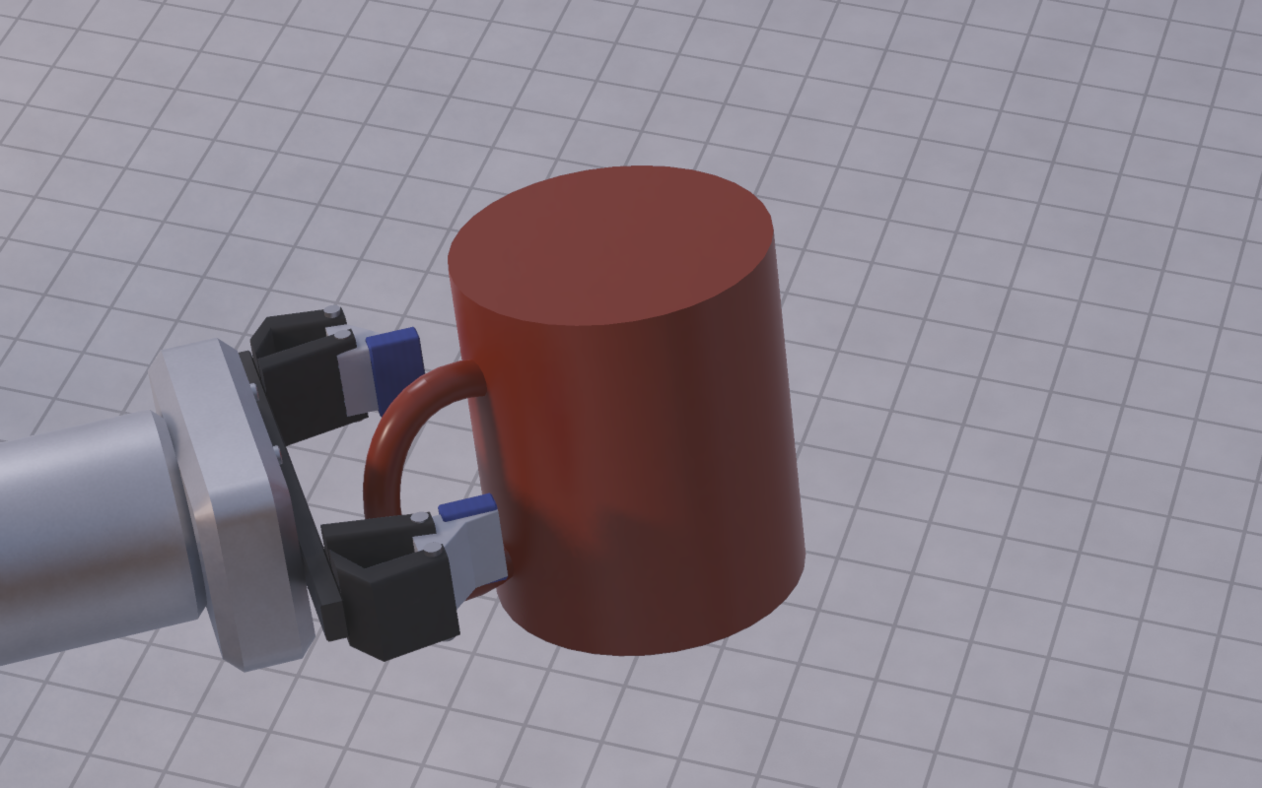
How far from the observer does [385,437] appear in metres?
0.96

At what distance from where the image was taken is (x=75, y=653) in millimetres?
2350

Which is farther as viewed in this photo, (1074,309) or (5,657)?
(1074,309)

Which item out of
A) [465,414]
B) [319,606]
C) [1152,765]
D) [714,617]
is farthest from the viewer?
[465,414]

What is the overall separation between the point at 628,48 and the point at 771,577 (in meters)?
1.85

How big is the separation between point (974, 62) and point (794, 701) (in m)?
0.68

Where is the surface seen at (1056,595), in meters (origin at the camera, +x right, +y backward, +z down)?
(0.271, -2.390, 0.128)

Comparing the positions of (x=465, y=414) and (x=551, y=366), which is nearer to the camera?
(x=551, y=366)

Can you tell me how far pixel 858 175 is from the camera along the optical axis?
2711 mm

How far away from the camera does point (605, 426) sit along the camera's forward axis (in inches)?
37.64

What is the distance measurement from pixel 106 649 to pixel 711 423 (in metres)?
1.44

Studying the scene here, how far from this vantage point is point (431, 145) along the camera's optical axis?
273.8 cm

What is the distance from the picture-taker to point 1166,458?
97.88 inches

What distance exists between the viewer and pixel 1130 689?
232.8 centimetres

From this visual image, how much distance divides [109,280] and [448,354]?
25.1 centimetres

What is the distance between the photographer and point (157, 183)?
8.870ft

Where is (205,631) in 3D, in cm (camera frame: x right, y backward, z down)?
(-26.8, -236.5, 15.0)
